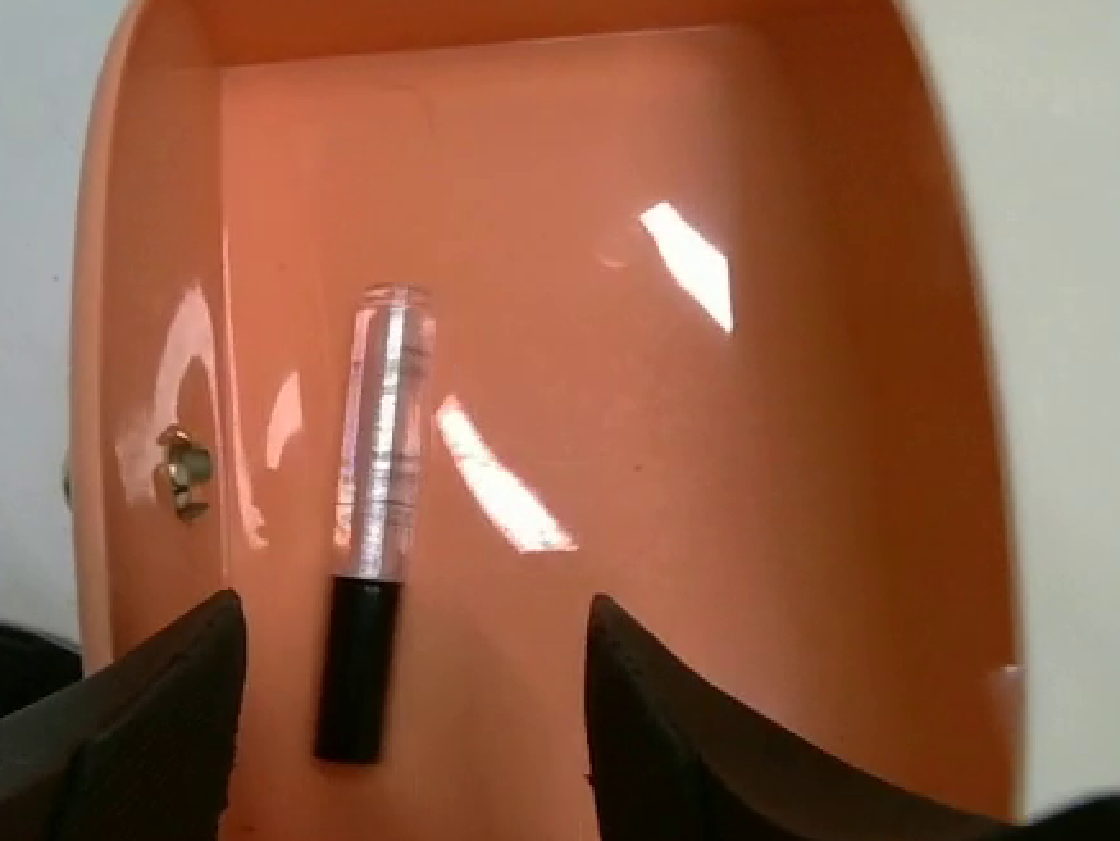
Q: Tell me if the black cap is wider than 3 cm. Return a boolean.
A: false
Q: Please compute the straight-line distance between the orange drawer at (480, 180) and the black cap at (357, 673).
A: 10 cm
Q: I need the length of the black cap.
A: 3 cm
